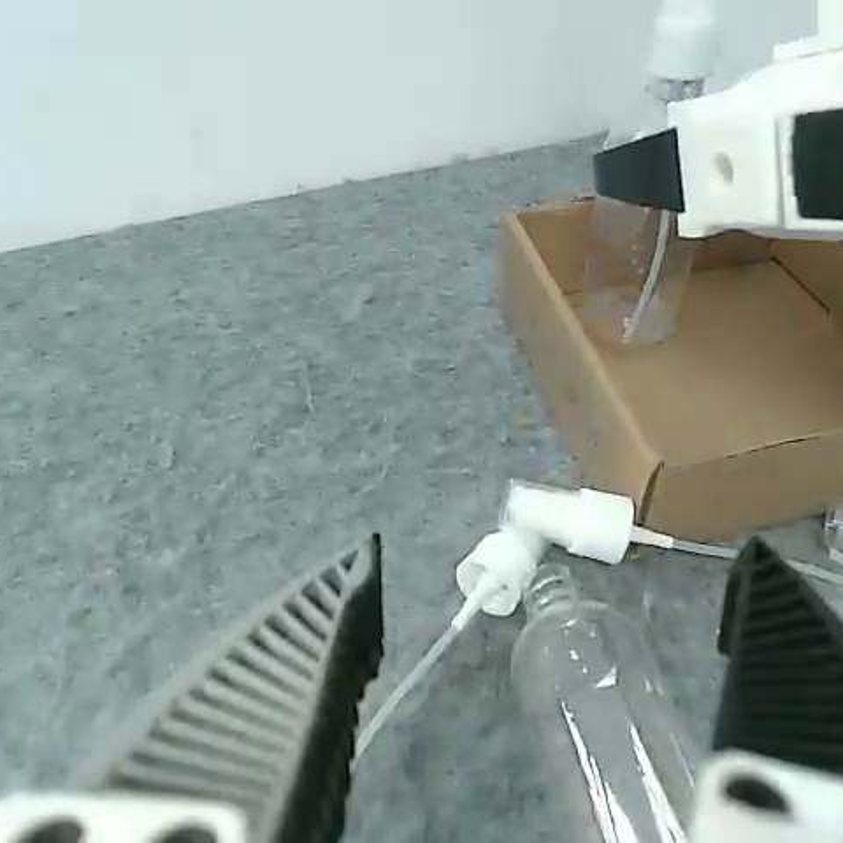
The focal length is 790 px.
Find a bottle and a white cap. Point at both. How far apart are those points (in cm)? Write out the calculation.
Bottle: at (601, 712), depth ≈ 22.6 cm
White cap: at (496, 571), depth ≈ 24.9 cm
Offset across the image ≈ 4.6 cm
Depth offset = 24.9 - 22.6 = 2.3 cm
Distance = √(offset across the image² + depth offset²) = √(4.6² + 2.3²) = 5.1 cm
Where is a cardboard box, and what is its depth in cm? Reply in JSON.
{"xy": [824, 376], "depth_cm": 32.8}
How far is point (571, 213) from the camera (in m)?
0.33
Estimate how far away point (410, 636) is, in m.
0.24
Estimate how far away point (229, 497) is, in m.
0.28
